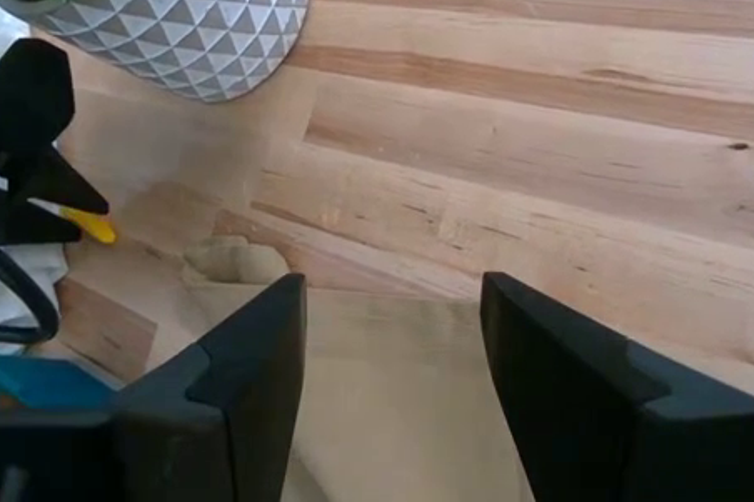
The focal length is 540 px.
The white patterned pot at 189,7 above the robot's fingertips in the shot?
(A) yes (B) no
A
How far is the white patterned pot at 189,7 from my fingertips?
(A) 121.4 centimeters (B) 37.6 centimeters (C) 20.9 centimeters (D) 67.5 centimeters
C
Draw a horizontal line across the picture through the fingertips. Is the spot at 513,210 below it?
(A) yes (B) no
B
